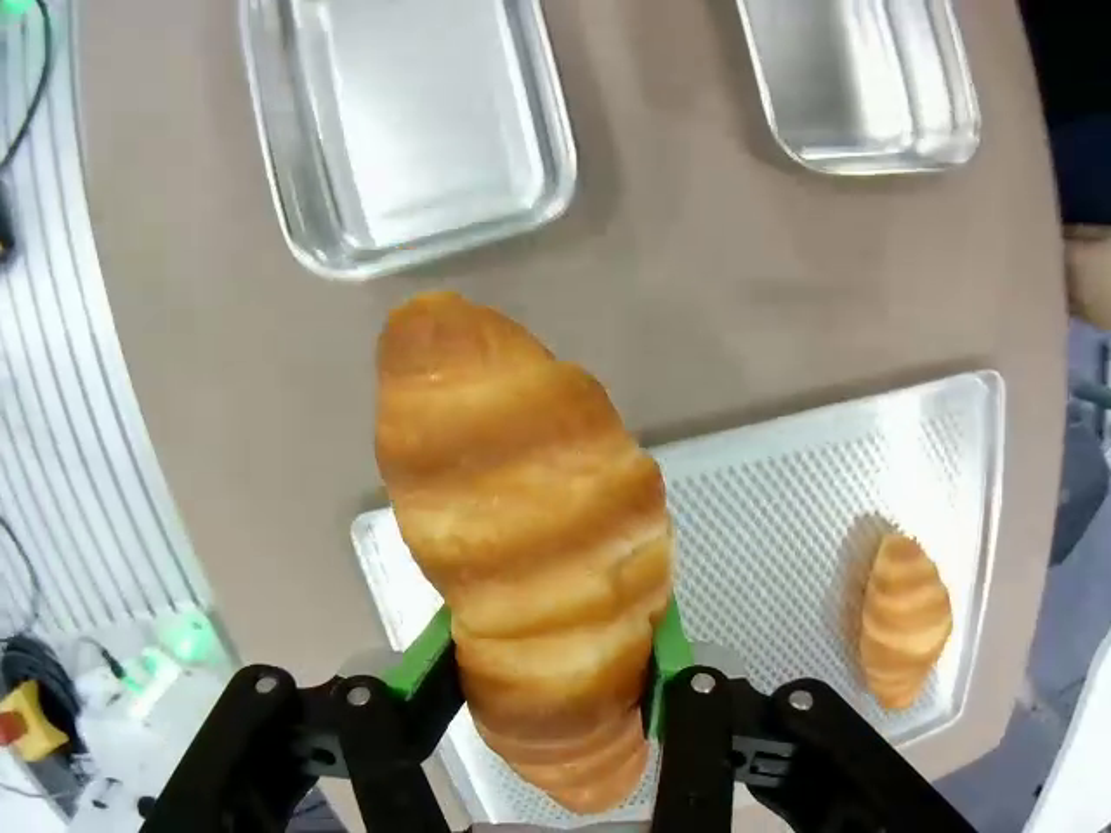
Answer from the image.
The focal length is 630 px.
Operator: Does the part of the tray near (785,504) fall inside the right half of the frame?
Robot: yes
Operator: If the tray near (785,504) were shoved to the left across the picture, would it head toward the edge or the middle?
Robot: the middle
